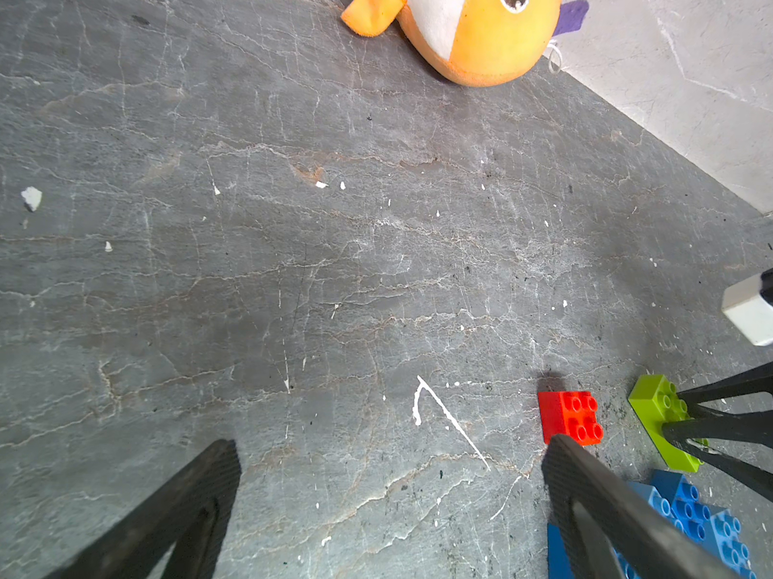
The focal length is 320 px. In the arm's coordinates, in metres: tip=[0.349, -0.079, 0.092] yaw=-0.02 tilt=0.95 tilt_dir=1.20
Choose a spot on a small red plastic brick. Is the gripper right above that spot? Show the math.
Small red plastic brick: at (568, 408)
Spot straight below the gripper: (322, 444)
Error right in the picture ≈ 0.161 m
Error up in the picture ≈ 0.017 m
Picture right, in the arm's axes = (cos(yaw), sin(yaw)) = (cos(-0.02), sin(-0.02)) = (1.000, -0.020)
Picture up, in the arm's axes = (-sin(yaw), cos(yaw)) = (0.020, 1.000)
Move = error right * picture right + error up * picture up = 0.161 * (1.000, -0.020) + 0.017 * (0.020, 1.000) = (0.161, 0.014) m
New position = tip + move = (0.349, -0.079) + (0.161, 0.014) = (0.510, -0.065) m
Length of the move = sqrt(0.161^2 + 0.014^2) = 0.162 m
Lined up (within 0.02 m)? 0.162 >= 0.02, so no
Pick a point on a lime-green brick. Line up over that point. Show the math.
Lime-green brick: at (655, 401)
Spot straight below the gripper: (322, 444)
Error right in the picture ≈ 0.261 m
Error up in the picture ≈ 0.024 m
Picture right, in the arm's axes = (cos(yaw), sin(yaw)) = (cos(-0.02), sin(-0.02)) = (1.000, -0.020)
Picture up, in the arm's axes = (-sin(yaw), cos(yaw)) = (0.020, 1.000)
Move = error right * picture right + error up * picture up = 0.261 * (1.000, -0.020) + 0.024 * (0.020, 1.000) = (0.261, 0.019) m
New position = tip + move = (0.349, -0.079) + (0.261, 0.019) = (0.610, -0.060) m
Length of the move = sqrt(0.261^2 + 0.019^2) = 0.262 m
Lined up before moving (within 0.02 m)? 0.262 >= 0.02, so no
